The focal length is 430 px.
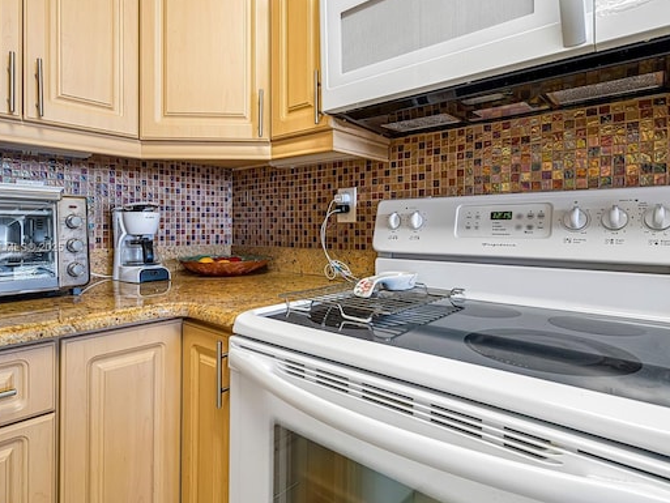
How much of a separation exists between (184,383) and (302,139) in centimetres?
76

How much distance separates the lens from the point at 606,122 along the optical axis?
3.45ft

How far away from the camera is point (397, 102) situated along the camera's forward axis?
107 centimetres

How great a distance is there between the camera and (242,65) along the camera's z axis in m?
1.33

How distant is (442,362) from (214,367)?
0.57 meters

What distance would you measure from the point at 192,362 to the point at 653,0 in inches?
44.4

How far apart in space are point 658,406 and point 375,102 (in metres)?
0.84

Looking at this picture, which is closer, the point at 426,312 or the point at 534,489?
the point at 534,489

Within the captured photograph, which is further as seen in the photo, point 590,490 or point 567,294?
point 567,294

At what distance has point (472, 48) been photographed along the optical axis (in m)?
0.89

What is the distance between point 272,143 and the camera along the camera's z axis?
1.37 meters

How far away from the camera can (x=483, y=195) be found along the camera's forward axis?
1168 millimetres

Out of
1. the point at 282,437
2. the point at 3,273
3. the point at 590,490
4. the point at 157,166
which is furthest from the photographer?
the point at 157,166

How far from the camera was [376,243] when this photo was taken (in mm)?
1325

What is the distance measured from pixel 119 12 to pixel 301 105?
62 cm

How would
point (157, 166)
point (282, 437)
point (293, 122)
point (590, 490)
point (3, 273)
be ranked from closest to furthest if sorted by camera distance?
point (590, 490), point (282, 437), point (3, 273), point (293, 122), point (157, 166)

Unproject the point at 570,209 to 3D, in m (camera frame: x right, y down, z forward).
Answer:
(0.54, -0.10, 1.01)

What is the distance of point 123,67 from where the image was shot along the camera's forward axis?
1265mm

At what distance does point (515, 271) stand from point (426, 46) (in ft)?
1.87

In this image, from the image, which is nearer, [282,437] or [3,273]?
[282,437]

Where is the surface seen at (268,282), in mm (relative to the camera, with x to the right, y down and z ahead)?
(-221, 103, 1405)

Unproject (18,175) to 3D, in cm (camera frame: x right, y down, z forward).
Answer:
(-100, -24, 131)

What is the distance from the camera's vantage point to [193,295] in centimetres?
113
